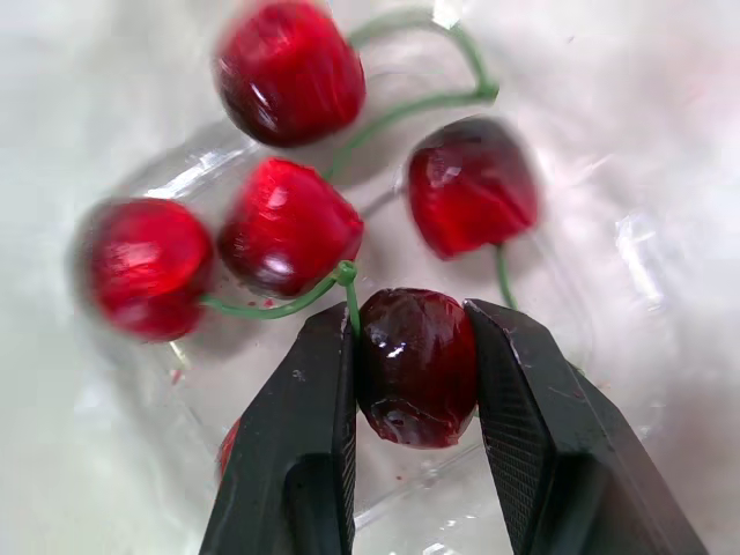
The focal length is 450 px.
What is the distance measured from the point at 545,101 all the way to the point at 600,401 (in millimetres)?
84

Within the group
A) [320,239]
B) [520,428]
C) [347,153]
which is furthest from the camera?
[347,153]

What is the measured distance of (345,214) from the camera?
0.097 metres

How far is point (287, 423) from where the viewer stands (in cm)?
6.3

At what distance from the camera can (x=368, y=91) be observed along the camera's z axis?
0.387 ft

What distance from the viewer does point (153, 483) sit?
0.121m

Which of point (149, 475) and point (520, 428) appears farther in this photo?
point (149, 475)

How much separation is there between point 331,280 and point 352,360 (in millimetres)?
22

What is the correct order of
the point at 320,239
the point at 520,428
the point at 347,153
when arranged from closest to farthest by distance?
1. the point at 520,428
2. the point at 320,239
3. the point at 347,153

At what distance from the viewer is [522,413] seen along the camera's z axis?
0.218 feet

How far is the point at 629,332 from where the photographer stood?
114mm

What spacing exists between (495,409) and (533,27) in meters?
0.098

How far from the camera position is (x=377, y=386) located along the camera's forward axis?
84 mm

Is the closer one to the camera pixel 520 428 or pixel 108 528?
pixel 520 428

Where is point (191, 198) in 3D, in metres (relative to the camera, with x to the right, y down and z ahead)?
(-0.050, -0.023, 0.125)

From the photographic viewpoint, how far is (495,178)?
0.324ft

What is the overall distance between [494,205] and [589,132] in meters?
0.040

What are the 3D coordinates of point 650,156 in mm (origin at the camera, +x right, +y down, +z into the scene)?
(72, -32, 115)

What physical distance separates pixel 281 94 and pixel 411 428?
0.074 meters

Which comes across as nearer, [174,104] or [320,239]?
[320,239]

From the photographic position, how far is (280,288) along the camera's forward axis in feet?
0.321

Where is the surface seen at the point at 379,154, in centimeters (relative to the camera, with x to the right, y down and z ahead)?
(0.2, -3.3, 11.9)

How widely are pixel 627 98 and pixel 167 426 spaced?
0.488ft
